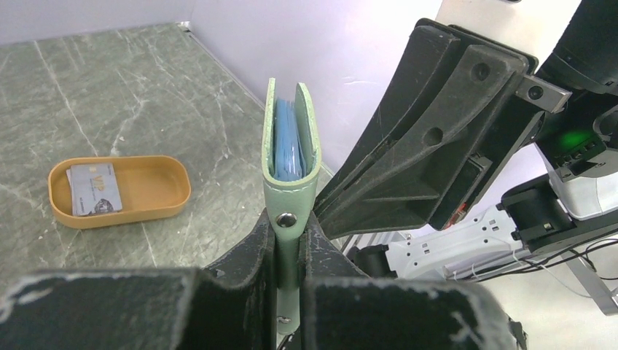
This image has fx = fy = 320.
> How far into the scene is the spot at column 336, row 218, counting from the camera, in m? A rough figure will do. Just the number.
0.16
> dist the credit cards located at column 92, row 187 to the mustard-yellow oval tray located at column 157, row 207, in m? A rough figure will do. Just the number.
0.09
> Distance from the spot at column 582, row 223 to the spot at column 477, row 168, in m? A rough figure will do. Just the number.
0.37
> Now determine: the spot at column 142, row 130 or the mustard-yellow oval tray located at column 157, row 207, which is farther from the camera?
spot at column 142, row 130
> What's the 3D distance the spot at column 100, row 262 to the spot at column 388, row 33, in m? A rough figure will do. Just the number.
0.65
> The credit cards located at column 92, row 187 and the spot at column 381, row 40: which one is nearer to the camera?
credit cards located at column 92, row 187
